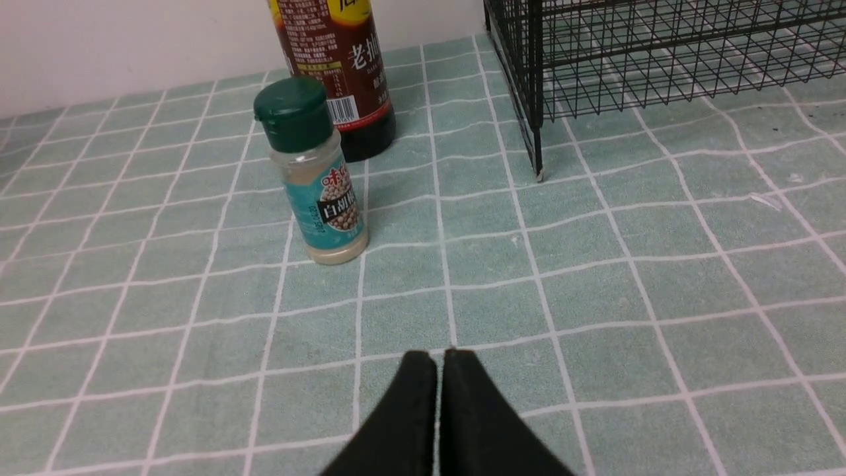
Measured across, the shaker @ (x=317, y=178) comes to 0.03 m.
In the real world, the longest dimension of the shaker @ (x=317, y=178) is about 0.11 m.
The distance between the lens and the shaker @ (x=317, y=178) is 0.31 m.
